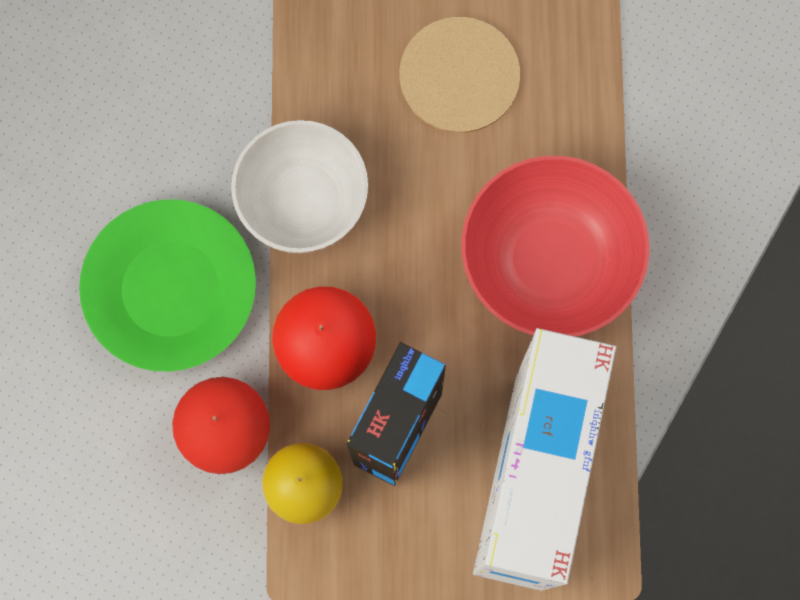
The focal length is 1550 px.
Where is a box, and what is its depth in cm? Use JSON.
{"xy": [545, 461], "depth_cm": 103.5}
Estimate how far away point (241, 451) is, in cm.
119.5
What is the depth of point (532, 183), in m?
1.271
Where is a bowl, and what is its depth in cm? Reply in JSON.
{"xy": [299, 186], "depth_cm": 129.2}
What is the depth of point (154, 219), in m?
1.279
